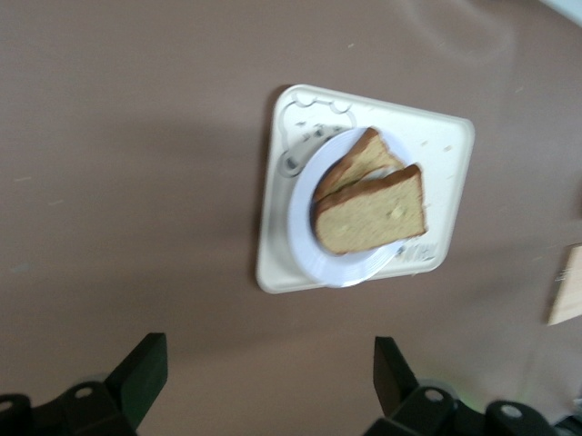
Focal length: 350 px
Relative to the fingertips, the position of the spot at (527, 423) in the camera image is lower.
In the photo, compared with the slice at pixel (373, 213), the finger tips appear lower.
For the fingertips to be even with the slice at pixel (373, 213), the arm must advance 28.8 centimetres.
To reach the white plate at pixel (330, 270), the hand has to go right.
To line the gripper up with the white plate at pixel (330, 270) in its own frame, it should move 6.2 centimetres right and 3.5 centimetres down.
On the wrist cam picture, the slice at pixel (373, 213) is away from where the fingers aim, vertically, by 4.7 centimetres up.
